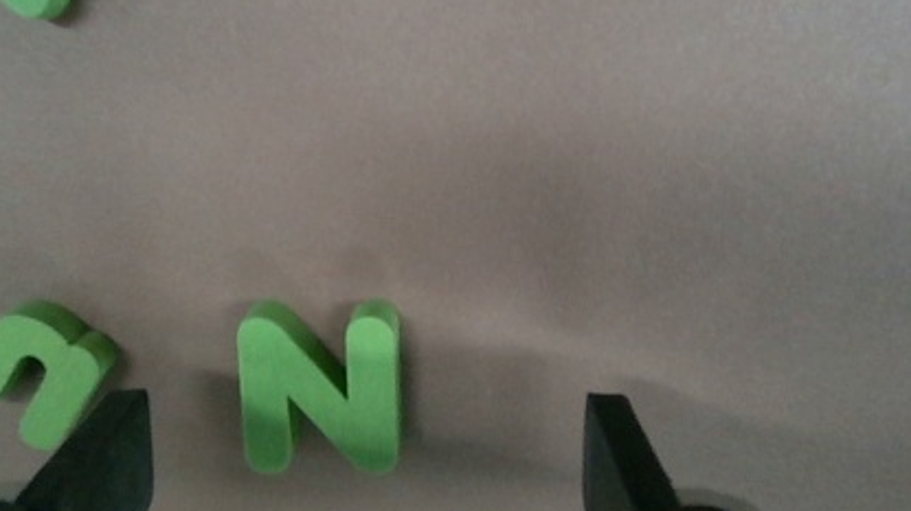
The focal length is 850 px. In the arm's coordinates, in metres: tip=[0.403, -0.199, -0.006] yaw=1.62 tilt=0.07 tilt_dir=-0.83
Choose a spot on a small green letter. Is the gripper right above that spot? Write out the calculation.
Small green letter: pixel (288, 371)
Going straight down, the gripper lands at: (366, 451)
Error right in the image ≈ -0.014 m
Error up in the image ≈ 0.019 m
Image right, in the arm's axes = (cos(yaw), sin(yaw)) = (cos(1.62), sin(1.62)) = (-0.049, 0.999)
Image up, in the arm's axes = (-sin(yaw), cos(yaw)) = (-0.999, -0.049)
Move = error right × image right + error up × image up = -0.014 × (-0.049, 0.999) + 0.019 × (-0.999, -0.049) = (-0.018, -0.015) m
Goal = tip + move = (0.403, -0.199) + (-0.018, -0.015) = (0.385, -0.214) m
Length of the move = √((-0.018)² + (-0.015)²) = 0.023 m
Lined up (within 0.02 m)? 0.023 ≥ 0.02, so no
